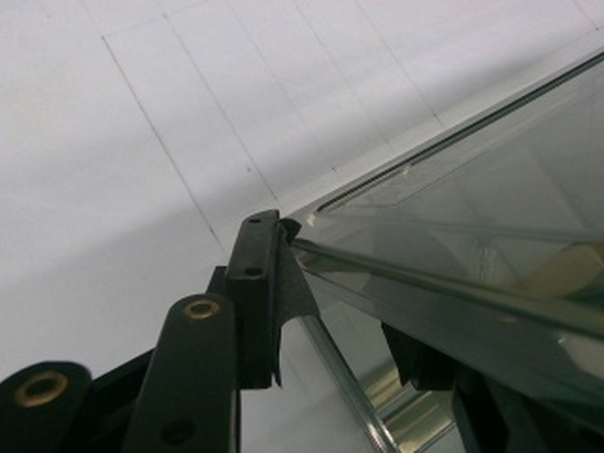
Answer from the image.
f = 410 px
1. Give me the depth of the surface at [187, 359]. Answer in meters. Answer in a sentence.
It's roughly 0.061 metres from the lens.
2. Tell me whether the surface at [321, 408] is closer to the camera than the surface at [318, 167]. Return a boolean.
true
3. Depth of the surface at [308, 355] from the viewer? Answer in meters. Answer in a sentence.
The camera is 0.161 metres from the surface at [308, 355].
